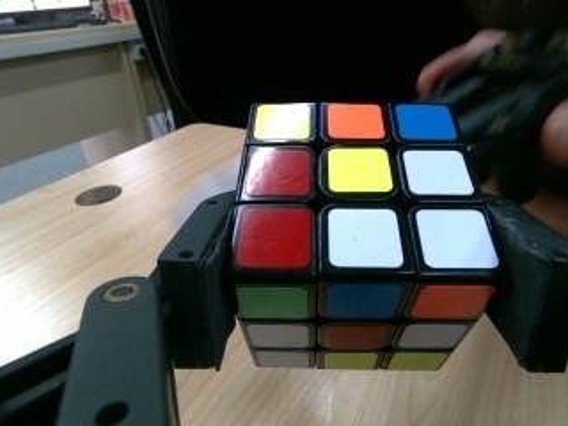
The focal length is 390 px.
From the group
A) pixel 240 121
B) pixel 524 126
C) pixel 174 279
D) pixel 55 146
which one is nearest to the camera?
pixel 174 279

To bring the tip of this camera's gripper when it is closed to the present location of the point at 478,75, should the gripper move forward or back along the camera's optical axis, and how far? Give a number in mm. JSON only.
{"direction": "forward", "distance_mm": 55}

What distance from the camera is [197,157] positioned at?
1.744 ft

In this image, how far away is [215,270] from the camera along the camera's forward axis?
7.6cm

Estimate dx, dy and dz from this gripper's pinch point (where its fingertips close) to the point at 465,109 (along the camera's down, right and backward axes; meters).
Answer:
(-0.047, 0.061, -0.051)

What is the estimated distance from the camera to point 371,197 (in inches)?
3.46

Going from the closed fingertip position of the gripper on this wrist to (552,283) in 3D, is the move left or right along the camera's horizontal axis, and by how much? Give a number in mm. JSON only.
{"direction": "right", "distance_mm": 28}

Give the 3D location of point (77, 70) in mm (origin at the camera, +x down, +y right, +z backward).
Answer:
(-578, -832, -1617)

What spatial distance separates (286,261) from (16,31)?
2.047 m

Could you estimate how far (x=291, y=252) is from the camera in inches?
3.15

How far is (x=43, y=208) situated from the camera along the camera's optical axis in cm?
43.4

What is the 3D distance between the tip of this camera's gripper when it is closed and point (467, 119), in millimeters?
83

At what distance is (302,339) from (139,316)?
43 mm

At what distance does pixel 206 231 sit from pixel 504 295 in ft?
0.206

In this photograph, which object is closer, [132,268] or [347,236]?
[347,236]

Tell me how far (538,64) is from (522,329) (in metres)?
0.116

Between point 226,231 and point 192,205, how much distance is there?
1.118 ft

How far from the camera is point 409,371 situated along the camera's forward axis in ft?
0.714

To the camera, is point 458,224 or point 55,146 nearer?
point 458,224

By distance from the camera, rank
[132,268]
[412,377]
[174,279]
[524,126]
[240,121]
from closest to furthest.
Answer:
1. [174,279]
2. [524,126]
3. [412,377]
4. [132,268]
5. [240,121]

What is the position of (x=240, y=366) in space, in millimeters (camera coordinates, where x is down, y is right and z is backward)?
(92, -25, -232)

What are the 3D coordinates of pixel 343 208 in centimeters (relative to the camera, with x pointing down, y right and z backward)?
(-0.1, 1.4, -8.6)

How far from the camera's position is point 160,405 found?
0.156 feet

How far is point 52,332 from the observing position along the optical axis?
271 mm

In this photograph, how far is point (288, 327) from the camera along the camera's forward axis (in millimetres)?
89

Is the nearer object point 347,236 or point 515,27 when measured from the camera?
point 347,236

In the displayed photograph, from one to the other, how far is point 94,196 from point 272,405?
34.2 cm
